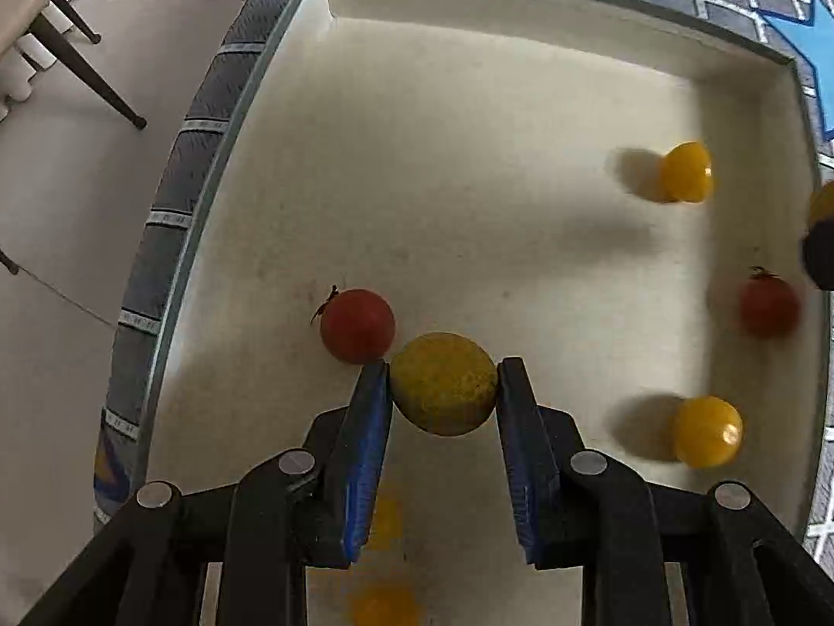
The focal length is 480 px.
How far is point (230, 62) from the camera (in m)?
0.185
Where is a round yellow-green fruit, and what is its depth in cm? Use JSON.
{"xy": [443, 384], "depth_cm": 10.5}
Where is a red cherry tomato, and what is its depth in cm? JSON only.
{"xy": [357, 325], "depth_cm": 13.0}
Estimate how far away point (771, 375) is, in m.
0.136
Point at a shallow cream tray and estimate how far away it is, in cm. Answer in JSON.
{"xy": [547, 11], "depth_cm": 16.7}
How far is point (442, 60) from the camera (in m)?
0.180
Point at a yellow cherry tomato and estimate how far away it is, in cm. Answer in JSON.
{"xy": [706, 431], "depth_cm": 12.0}
